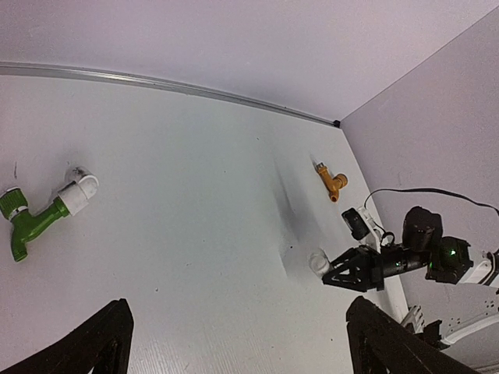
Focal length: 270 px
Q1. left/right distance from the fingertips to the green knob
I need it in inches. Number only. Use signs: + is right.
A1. -10.9

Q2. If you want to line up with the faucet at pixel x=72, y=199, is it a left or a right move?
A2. left

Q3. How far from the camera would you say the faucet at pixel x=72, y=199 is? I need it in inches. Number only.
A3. 10.9

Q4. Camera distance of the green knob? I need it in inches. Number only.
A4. 9.2

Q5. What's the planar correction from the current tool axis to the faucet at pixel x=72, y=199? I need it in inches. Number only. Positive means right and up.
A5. -8.3, -2.0

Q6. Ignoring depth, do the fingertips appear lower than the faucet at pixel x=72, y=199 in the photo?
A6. yes

